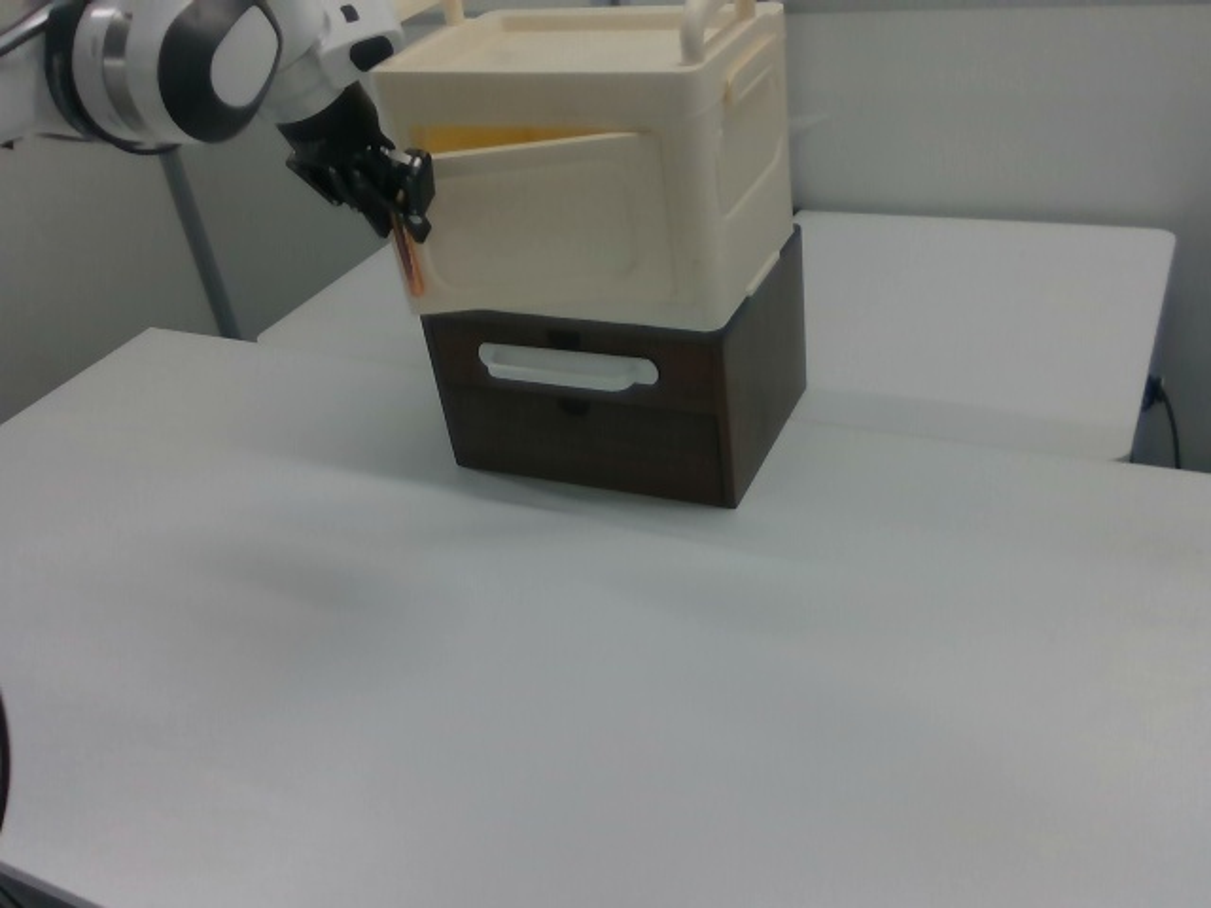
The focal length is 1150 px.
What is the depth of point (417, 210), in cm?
98.4
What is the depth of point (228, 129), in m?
0.775
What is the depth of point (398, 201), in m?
0.985
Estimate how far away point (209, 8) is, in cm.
74.4
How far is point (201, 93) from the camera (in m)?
0.744
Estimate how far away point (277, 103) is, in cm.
85.8
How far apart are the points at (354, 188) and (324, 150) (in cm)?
8.8
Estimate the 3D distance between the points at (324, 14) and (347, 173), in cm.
14.8
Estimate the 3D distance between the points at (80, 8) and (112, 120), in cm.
7.7
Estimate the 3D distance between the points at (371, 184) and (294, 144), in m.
0.074
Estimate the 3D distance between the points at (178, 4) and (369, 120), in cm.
20.4
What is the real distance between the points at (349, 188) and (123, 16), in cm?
26.5
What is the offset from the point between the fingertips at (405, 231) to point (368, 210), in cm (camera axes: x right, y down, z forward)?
-3.0, -1.4, -2.4
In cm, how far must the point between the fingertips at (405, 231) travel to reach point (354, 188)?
6.9
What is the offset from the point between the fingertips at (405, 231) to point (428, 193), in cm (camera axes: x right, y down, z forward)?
3.0, -2.1, -6.1
